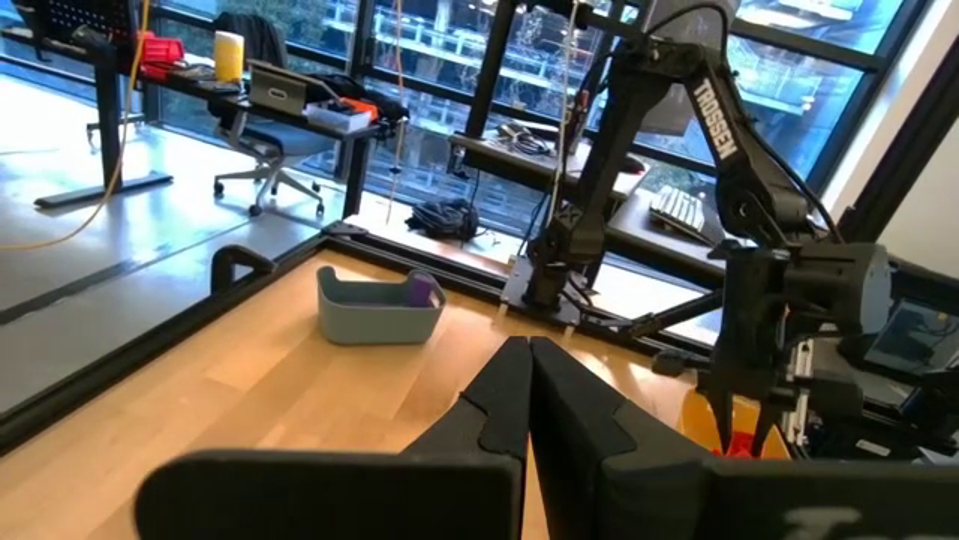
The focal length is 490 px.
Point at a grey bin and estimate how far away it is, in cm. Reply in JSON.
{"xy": [375, 314], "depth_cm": 56.8}
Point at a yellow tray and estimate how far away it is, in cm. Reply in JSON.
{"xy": [697, 420], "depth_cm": 57.7}
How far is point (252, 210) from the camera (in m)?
2.864
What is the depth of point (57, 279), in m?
1.864
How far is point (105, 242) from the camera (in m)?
2.175
